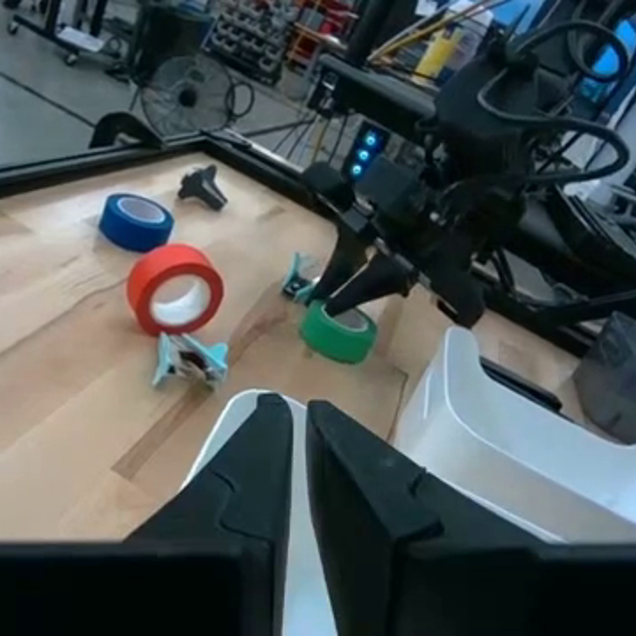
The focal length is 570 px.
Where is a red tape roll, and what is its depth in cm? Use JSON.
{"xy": [184, 308], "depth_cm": 40.9}
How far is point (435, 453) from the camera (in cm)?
31.2
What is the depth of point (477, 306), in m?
0.445
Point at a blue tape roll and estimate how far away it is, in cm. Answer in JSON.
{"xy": [138, 221], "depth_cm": 47.2}
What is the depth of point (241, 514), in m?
0.063
